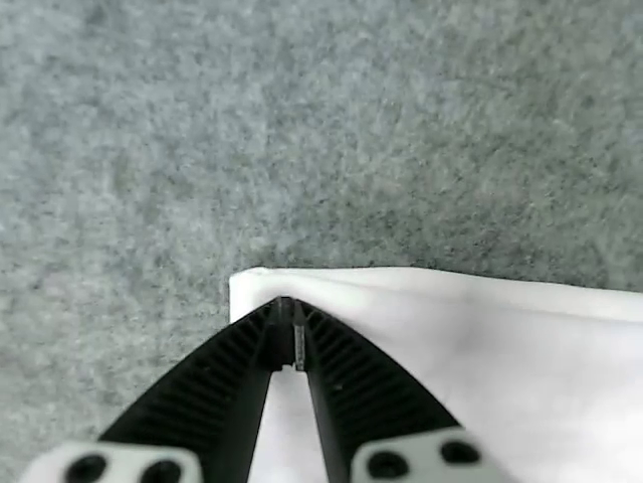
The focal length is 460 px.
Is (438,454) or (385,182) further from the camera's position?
(385,182)

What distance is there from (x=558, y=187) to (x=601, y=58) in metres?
0.032

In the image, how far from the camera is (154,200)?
0.120 metres

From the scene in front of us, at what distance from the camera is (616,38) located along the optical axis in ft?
0.361

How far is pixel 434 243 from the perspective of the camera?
0.407 ft

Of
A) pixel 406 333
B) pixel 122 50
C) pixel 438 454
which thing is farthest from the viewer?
pixel 406 333

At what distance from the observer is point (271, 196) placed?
11.9 centimetres

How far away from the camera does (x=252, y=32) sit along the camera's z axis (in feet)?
0.353

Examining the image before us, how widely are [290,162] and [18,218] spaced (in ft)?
0.238

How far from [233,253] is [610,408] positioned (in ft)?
0.404

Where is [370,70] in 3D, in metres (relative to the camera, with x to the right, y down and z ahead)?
(0.015, -0.040, 0.111)

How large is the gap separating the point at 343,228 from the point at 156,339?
0.062 metres

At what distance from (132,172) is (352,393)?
7.7cm

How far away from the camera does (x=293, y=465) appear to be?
0.470 feet

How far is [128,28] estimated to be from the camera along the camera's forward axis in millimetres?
107

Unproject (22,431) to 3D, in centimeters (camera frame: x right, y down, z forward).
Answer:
(-8.6, 5.8, 13.7)

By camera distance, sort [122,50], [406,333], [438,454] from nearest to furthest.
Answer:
[438,454], [122,50], [406,333]

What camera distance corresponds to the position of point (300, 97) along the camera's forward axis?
0.112 meters

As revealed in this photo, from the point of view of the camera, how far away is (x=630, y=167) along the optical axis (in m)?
0.120

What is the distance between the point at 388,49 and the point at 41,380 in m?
0.131

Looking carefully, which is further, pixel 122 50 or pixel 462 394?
pixel 462 394

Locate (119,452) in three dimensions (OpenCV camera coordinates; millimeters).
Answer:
(-31, 35, 75)
